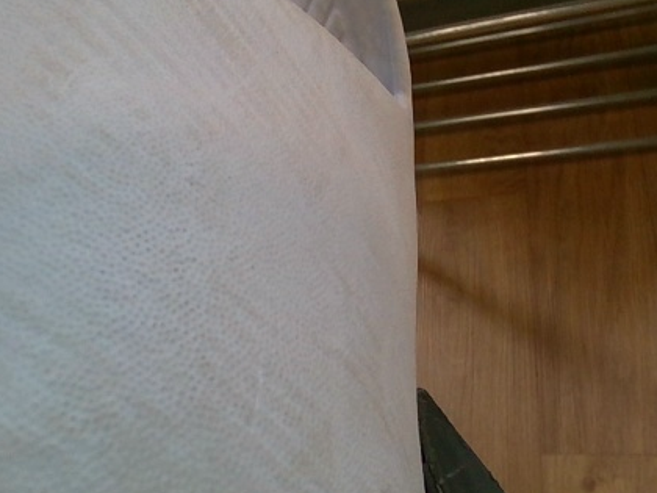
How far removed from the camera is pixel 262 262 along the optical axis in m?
0.06

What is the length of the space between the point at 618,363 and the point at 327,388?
0.49 meters

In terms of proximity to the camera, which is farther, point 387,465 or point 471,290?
point 471,290

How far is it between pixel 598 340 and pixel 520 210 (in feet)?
0.46

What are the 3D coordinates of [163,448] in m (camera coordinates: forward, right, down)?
(0.054, -0.014, 0.018)

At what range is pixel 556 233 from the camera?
1.816 feet

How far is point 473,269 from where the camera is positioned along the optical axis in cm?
56.5

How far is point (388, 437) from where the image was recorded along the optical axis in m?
0.07

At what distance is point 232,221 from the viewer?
0.200 ft

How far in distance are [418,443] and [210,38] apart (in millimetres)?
51

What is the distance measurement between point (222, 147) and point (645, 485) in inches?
19.21

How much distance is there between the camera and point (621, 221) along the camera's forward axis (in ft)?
1.77

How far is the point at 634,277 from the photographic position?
0.51 metres

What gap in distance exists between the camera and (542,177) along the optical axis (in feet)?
1.91

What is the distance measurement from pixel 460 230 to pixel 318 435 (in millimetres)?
541

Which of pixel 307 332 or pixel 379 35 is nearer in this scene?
pixel 307 332

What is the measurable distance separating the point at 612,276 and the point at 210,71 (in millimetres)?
521

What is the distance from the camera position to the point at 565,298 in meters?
0.52

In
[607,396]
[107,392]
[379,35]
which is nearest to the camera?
[107,392]

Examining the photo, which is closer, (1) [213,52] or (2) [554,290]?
(1) [213,52]

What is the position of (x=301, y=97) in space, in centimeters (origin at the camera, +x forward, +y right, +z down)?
(7.2, -0.3, -1.7)

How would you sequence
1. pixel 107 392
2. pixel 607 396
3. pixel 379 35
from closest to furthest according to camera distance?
1. pixel 107 392
2. pixel 379 35
3. pixel 607 396

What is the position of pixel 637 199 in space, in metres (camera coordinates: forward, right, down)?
(0.543, 0.272, -0.041)
